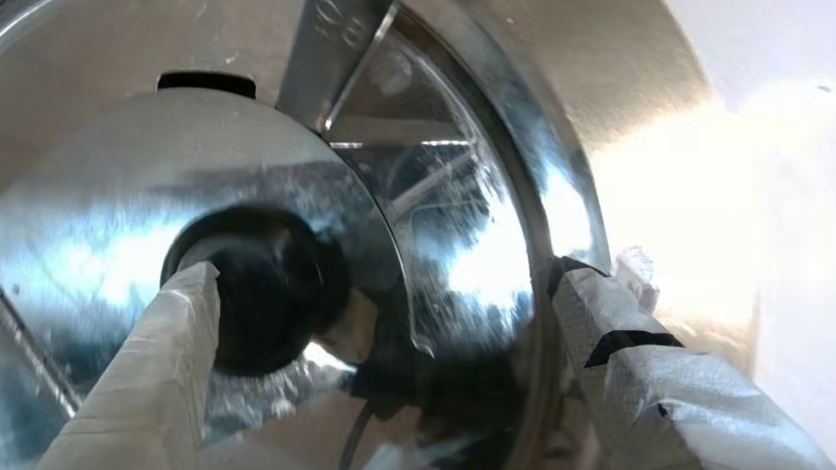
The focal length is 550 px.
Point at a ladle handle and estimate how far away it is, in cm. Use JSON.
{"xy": [334, 42], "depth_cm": 14.5}
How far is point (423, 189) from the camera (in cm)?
14.5
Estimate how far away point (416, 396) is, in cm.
11.6
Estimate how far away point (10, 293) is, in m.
0.17
